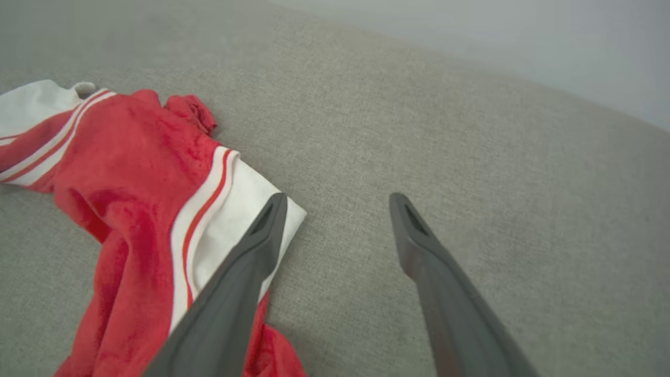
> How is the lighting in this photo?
The lighting is soft and even, with no harsh shadows.
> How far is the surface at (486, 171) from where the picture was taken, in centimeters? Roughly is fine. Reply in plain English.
Depth: 22 cm.
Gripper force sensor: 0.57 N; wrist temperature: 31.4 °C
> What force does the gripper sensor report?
0.57 N
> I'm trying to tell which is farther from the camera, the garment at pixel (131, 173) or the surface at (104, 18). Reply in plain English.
I'd go with the surface at (104, 18).
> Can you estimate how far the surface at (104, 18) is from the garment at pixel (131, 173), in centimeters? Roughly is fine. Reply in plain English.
30 cm or so.
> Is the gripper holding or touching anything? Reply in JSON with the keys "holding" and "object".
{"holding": false, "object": null}
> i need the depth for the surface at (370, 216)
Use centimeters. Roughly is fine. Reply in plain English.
Roughly 19 cm from the viewpoint.
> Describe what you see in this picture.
A crumpled piece of fabric with contrasting trim and stripes lies on a plain grey surface, toward the left of the view. Two dark gripper fingers reach in from the bottom edge, spread apart. The rest of the surface is bare, with a paler area beyond it at the upper right.
